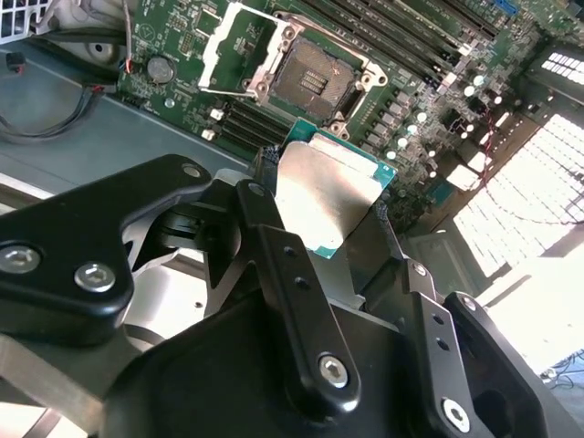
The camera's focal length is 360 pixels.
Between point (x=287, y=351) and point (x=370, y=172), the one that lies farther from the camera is point (x=370, y=172).
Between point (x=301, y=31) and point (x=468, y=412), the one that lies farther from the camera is point (x=301, y=31).
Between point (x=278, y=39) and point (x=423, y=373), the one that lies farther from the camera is point (x=278, y=39).
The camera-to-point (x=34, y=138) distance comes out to 218 millimeters.
